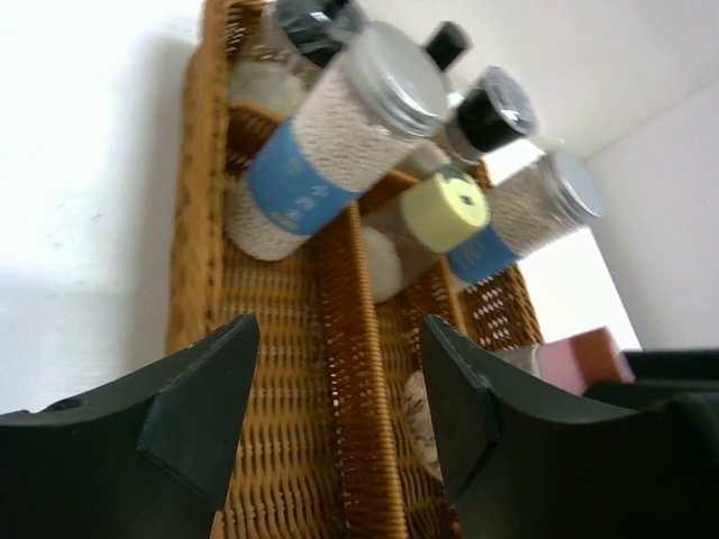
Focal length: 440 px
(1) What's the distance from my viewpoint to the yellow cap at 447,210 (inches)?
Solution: 10.3 in.
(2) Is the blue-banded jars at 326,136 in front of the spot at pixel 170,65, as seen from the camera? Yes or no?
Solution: Yes.
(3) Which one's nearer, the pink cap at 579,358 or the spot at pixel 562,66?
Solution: The pink cap at 579,358.
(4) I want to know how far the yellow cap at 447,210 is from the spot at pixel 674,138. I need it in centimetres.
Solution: 74.1 cm.
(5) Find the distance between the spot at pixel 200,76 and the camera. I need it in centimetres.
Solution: 26.6 cm.
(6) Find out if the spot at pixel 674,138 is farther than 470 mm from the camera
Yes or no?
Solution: Yes.
